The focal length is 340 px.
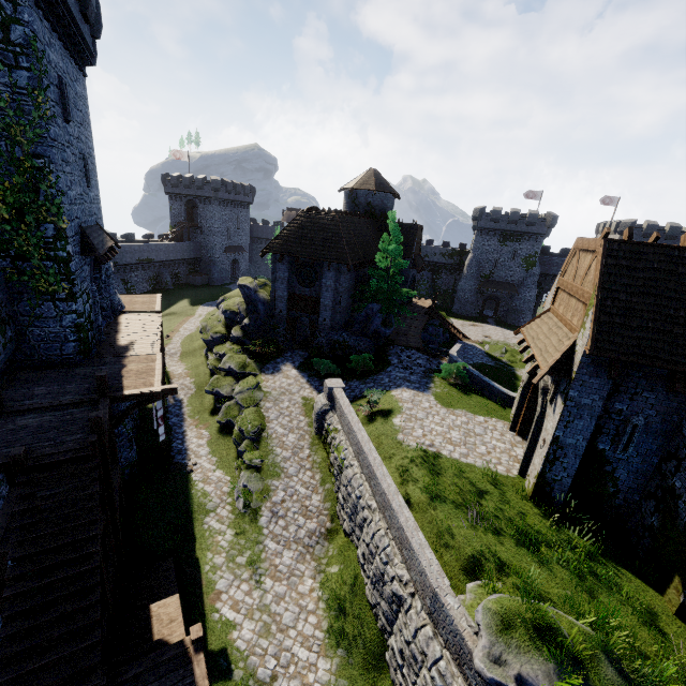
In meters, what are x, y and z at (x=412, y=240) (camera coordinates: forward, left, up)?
(34.62, -6.98, 10.33)

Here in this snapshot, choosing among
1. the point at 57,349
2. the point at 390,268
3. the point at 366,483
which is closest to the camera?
the point at 366,483

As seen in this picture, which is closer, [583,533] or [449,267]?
[583,533]

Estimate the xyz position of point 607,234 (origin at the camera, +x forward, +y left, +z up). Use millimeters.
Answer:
(12648, -9743, 4012)

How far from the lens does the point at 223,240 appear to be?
198ft

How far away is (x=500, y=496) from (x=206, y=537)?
1205cm

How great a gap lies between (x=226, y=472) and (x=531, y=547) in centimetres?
1421

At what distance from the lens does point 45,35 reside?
12.7 meters

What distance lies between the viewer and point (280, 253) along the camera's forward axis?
2559 cm

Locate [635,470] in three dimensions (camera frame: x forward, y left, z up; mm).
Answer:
(11055, -9414, -4094)

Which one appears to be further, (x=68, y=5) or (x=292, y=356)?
(x=292, y=356)

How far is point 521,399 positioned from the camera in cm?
1606

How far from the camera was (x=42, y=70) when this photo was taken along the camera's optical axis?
39.2ft

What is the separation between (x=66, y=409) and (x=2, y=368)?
319cm

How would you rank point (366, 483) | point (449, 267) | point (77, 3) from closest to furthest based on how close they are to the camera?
1. point (366, 483)
2. point (77, 3)
3. point (449, 267)

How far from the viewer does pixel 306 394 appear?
2241 cm

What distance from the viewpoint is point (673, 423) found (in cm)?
1033

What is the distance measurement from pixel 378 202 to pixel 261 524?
3065 cm

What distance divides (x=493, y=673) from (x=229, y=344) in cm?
2402

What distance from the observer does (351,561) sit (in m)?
13.2

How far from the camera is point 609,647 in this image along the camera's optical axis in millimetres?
7527

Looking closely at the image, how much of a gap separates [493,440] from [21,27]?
2355 centimetres

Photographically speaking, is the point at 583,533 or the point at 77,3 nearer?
the point at 583,533
